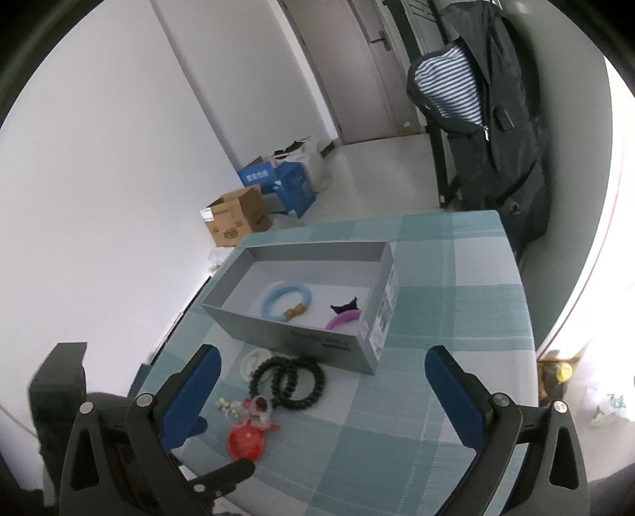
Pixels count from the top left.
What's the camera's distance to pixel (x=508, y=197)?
0.277m.
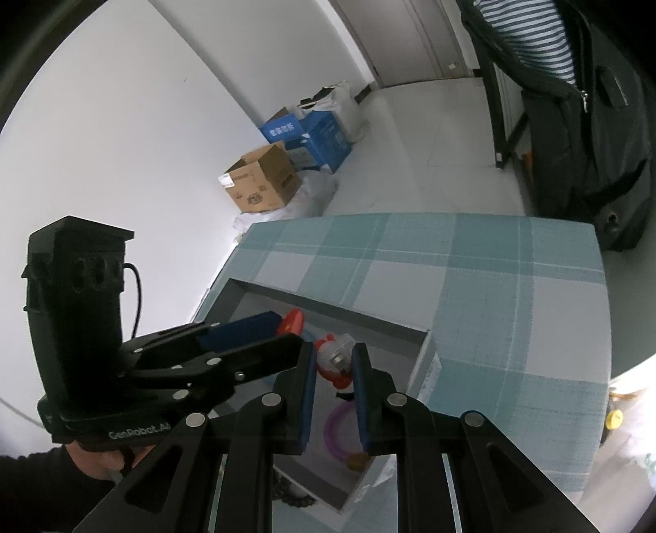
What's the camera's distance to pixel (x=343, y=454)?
0.143m.
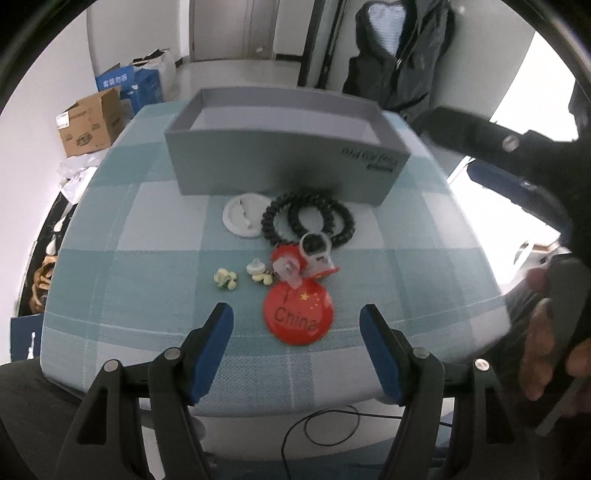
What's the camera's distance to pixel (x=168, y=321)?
0.123m.
